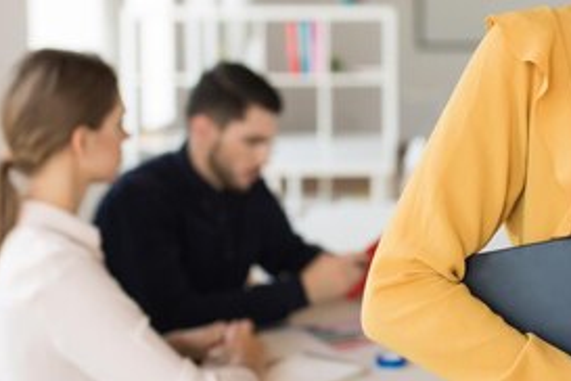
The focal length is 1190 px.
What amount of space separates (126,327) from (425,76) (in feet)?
38.3

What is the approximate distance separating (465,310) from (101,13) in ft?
18.5

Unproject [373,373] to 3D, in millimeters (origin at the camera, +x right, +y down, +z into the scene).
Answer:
(157, 326, 2124)

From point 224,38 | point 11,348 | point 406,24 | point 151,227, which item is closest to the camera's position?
point 11,348

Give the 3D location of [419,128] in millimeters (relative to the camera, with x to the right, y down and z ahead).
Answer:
(1408, -650, 12438)

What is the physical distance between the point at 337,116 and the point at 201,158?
10.9 meters

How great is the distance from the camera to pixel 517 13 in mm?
1036

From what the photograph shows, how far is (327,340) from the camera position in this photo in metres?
2.38

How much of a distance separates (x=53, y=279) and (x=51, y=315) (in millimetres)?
53

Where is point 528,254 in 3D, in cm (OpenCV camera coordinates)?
(21, 5, 100)

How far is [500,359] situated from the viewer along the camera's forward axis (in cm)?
98

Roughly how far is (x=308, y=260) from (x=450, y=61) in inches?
417

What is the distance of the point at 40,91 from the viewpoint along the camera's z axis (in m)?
2.03

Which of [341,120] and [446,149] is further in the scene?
[341,120]

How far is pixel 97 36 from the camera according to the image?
645 centimetres

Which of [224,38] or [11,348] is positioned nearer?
[11,348]

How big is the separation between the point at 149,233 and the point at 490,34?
5.08 ft

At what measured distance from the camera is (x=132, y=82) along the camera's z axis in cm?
595

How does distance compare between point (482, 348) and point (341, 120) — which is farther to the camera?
point (341, 120)

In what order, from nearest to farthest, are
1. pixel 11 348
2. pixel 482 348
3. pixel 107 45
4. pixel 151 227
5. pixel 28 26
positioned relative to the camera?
pixel 482 348 → pixel 11 348 → pixel 151 227 → pixel 28 26 → pixel 107 45

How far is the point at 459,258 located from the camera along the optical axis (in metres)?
1.01

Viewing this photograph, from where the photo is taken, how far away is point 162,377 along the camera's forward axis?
181cm

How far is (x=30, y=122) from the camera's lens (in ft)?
6.61
